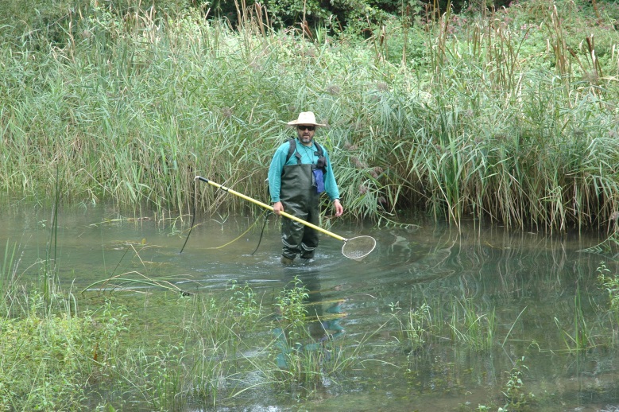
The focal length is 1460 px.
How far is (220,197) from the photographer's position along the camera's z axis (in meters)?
18.7

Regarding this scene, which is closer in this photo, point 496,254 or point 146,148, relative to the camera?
point 496,254

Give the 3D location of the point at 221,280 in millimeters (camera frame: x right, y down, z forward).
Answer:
(-794, 669, 13172)

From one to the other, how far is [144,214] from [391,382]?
34.5 ft

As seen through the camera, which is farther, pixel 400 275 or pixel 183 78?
pixel 183 78

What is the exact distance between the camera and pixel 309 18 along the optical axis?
3628cm

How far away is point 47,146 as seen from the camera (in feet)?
67.4

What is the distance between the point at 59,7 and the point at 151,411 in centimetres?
1686

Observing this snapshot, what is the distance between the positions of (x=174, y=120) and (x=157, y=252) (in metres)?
4.20

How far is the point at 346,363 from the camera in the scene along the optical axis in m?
8.91

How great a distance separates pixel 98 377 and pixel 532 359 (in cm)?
274

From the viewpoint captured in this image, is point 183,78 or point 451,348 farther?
point 183,78

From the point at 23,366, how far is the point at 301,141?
638 centimetres

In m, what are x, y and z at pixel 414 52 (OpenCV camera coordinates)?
(1.83, -2.69, 25.55)

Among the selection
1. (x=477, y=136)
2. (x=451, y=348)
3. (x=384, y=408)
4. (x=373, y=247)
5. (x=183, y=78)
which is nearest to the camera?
(x=384, y=408)

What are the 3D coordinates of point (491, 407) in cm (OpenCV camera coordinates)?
(98, 109, 788)

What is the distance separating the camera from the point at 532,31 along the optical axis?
2847cm

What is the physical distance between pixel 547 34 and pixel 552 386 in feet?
54.6

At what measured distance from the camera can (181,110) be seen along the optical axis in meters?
19.3

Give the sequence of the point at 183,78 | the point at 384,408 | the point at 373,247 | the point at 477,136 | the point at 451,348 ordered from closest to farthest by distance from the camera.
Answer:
1. the point at 384,408
2. the point at 451,348
3. the point at 373,247
4. the point at 477,136
5. the point at 183,78

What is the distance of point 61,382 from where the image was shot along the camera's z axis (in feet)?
26.9

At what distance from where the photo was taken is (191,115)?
62.5ft

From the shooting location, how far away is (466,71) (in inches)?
706
